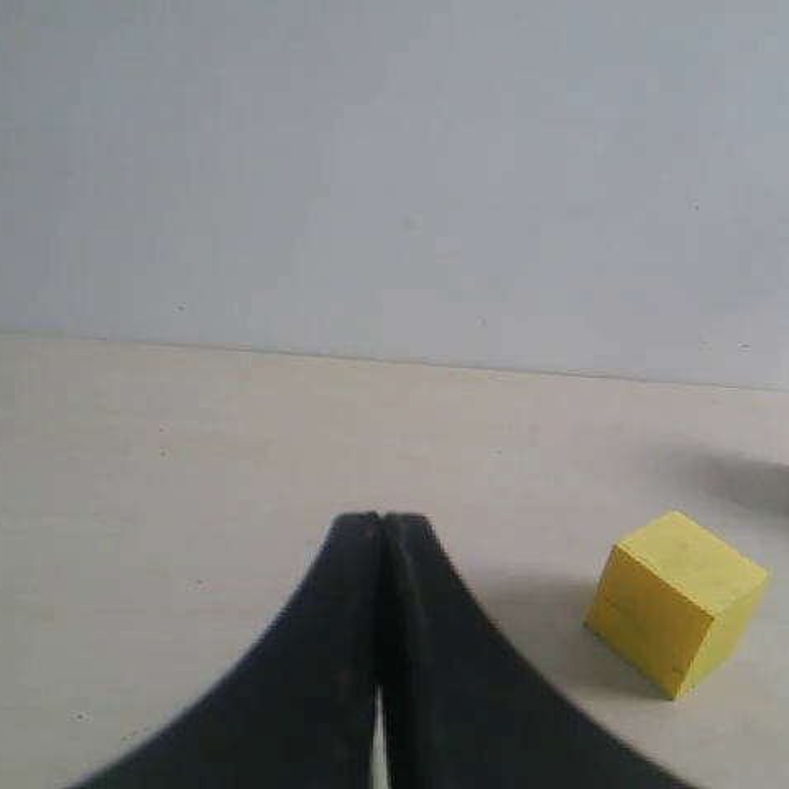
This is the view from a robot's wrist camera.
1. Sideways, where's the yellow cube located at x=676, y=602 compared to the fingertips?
right by 146 mm
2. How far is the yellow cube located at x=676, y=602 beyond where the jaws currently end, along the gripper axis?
237 mm
